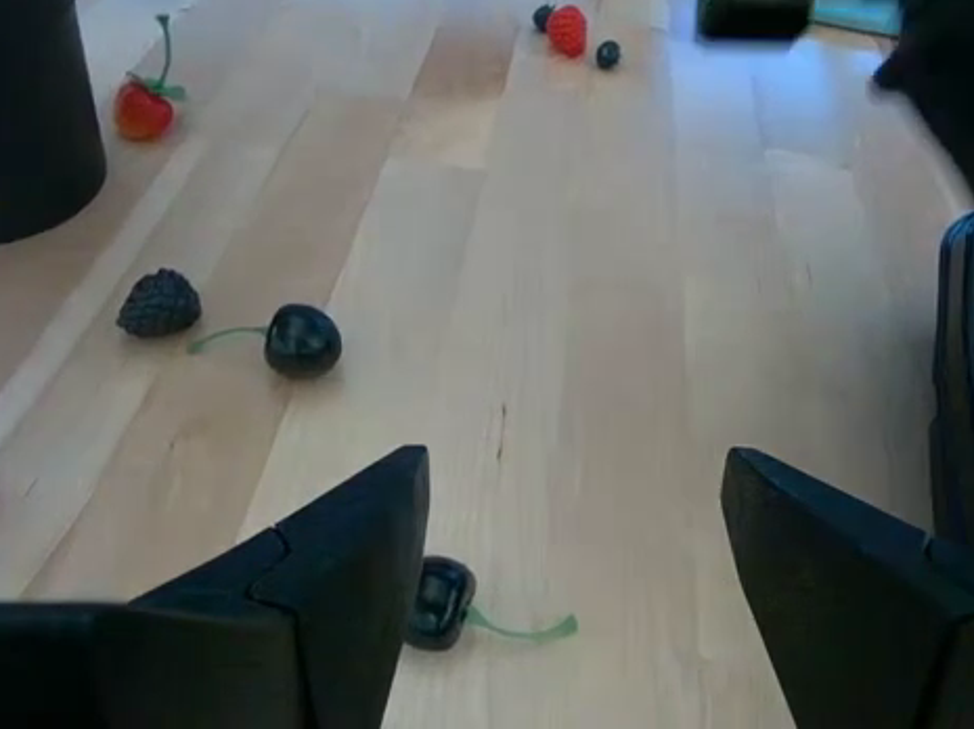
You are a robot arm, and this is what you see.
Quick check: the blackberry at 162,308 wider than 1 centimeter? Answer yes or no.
Yes.
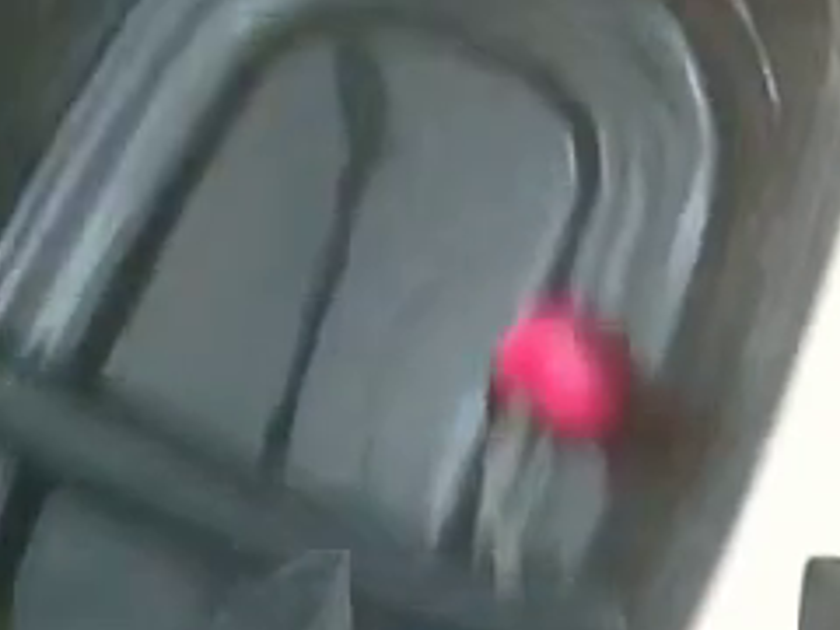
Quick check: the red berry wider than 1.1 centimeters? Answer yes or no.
Yes.
